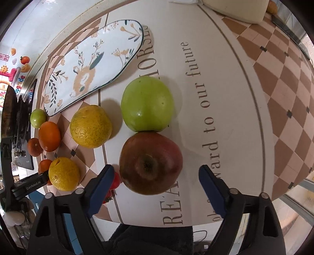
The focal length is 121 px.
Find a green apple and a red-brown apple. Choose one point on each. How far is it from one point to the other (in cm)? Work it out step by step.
Green apple: at (146, 104), depth: about 10.5 cm
Red-brown apple: at (151, 173), depth: about 9.2 cm
Difference in the image plane: about 5.8 cm
Depth difference = 10.5 - 9.2 = 1.3 cm
Distance = sqrt(difference in the image plane^2 + depth difference^2) = sqrt(5.8^2 + 1.3^2) = 5.9 cm
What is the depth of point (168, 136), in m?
0.147
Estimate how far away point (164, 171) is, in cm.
9.2
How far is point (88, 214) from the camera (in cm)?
5.1
